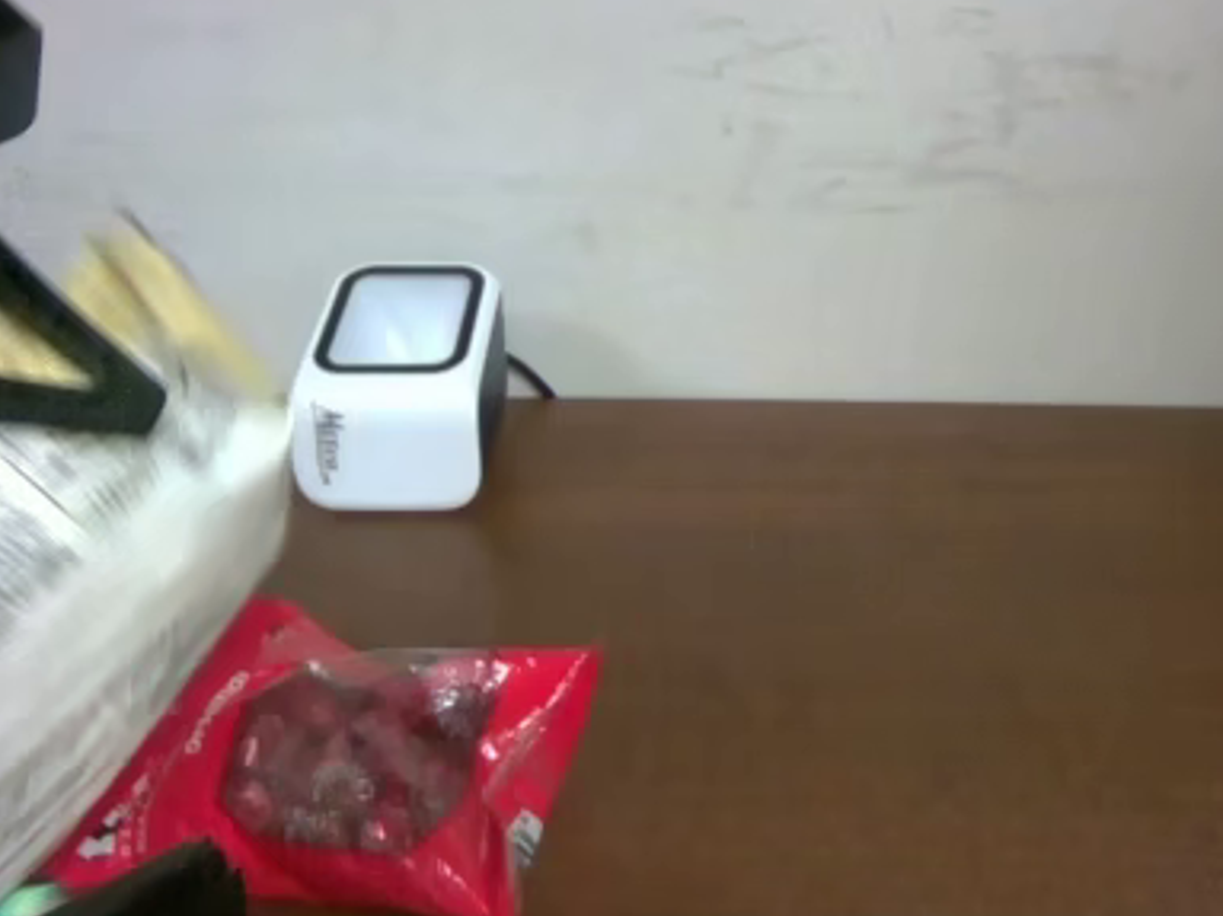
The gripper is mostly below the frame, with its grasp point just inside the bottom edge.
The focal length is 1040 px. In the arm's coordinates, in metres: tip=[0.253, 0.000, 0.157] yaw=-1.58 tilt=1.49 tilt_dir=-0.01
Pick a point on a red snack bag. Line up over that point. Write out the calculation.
Red snack bag: at (365, 764)
Where the gripper would land: below the image
Offset right in the image ≈ -0.103 m
Offset up in the image ≈ 0.152 m
Image right, in the arm's axes = (cos(yaw), sin(yaw)) = (cos(-1.58), sin(-1.58)) = (-0.009, -1.000)
Image up, in the arm's axes = (-sin(yaw), cos(yaw)) = (1.000, -0.009)
Move = offset right × image right + offset up × image up = -0.103 × (-0.009, -1.000) + 0.152 × (1.000, -0.009) = (0.153, 0.102) m
New position = tip + move = (0.253, 0.000) + (0.153, 0.102) = (0.406, 0.102) m
Length of the move = √(0.153² + 0.102²) = 0.184 m
Lined up already (within 0.02 m)? 0.184 ≥ 0.02, so no
